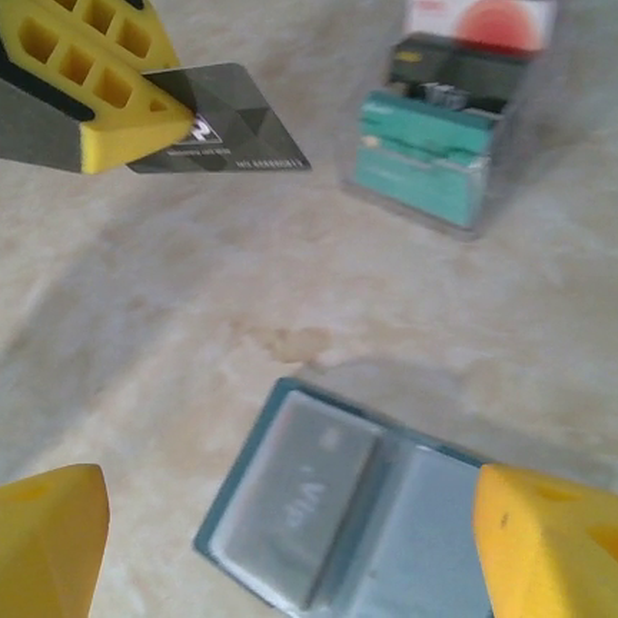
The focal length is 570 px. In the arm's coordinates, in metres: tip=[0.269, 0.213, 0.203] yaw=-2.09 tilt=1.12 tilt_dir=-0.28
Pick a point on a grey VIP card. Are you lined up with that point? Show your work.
Grey VIP card: at (238, 135)
Where the gripper would land if lowered vertically: (490, 598)
Error right in the picture ≈ -0.028 m
Error up in the picture ≈ 0.124 m
Picture right, in the arm's axes = (cos(yaw), sin(yaw)) = (cos(-2.09), sin(-2.09)) = (-0.496, -0.868)
Picture up, in the arm's axes = (-sin(yaw), cos(yaw)) = (0.868, -0.496)
Move = error right · picture right + error up · picture up = -0.028 · (-0.496, -0.868) + 0.124 · (0.868, -0.496) = (0.122, -0.037) m
New position = tip + move = (0.269, 0.213) + (0.122, -0.037) = (0.391, 0.176) m
Length of the move = √(0.122² + (-0.037)²) = 0.127 m
Lined up (within 0.02 m)? 0.127 ≥ 0.02, so no
